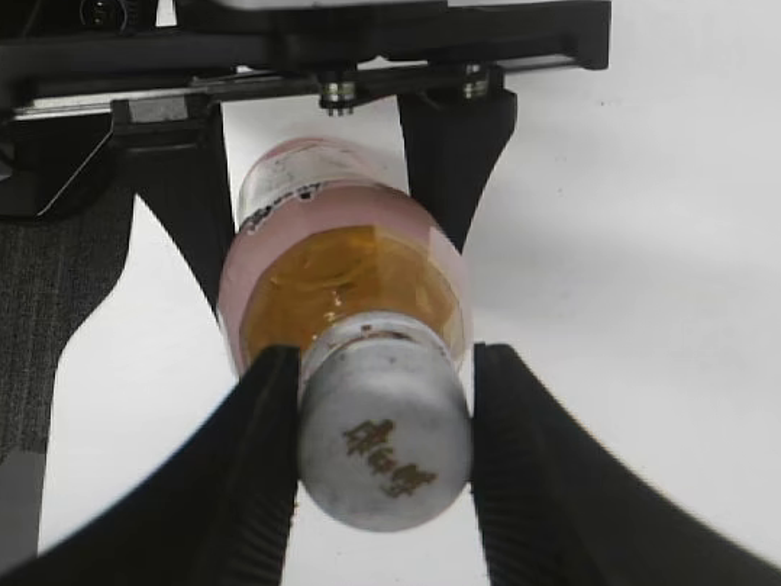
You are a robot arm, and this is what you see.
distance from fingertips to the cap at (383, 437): 10mm.
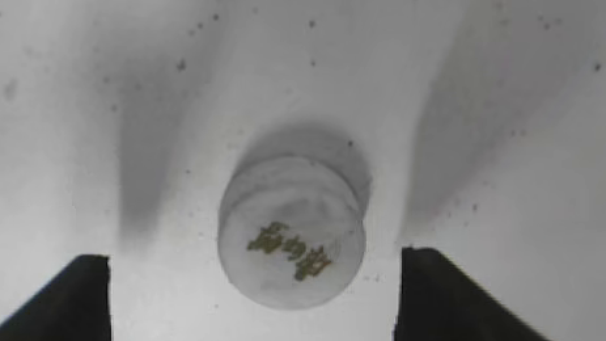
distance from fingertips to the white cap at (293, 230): 15mm.
